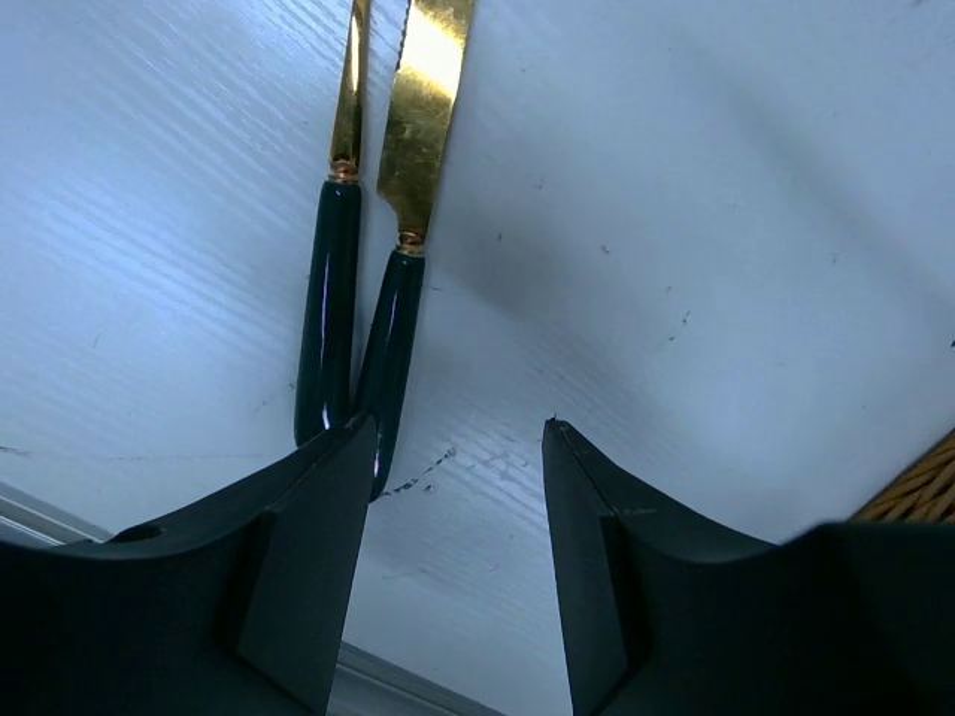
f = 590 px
Working up from the photo's lower edge, would the gold knife at 436,26 be met sooner than the woven divider at 919,495? Answer: no
If I tell someone standing where the camera is to look right of the woven divider at 919,495 to find the gold knife at 436,26, is that correct advice? Answer: no
If the gripper must move toward the woven divider at 919,495, should it shift right or left in this view? Answer: right
